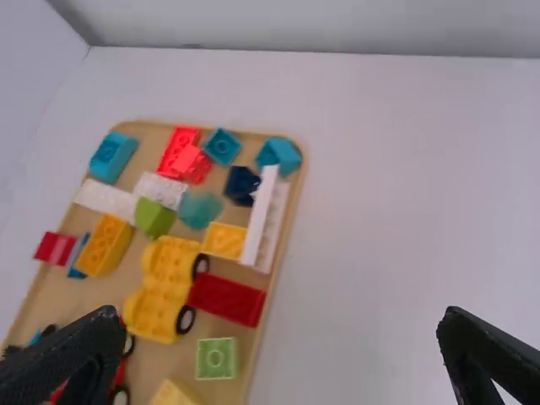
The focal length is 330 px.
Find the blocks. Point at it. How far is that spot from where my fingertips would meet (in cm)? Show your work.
Where the fingertips would meet: pixel (278, 325), depth ≈ 9.5 cm
Blocks: pixel (226, 299), depth ≈ 29.2 cm
Ahead = object depth − fingertip depth = 29.2 − 9.5 = 19.7 cm
Right of the fingertips ≈ -4.6 cm
Down from the fingertips ≈ 4.9 cm
Distance = √(ahead² + right² + down²) = √(19.7² + (-4.6)² + 4.9²) = 20.8 cm
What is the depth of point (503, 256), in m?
0.27
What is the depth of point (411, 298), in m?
0.28
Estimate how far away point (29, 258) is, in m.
0.39
